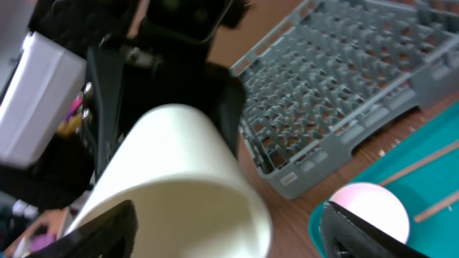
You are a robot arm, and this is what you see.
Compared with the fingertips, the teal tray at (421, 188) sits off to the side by 31.7 centimetres right.
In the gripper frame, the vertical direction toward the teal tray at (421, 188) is down.
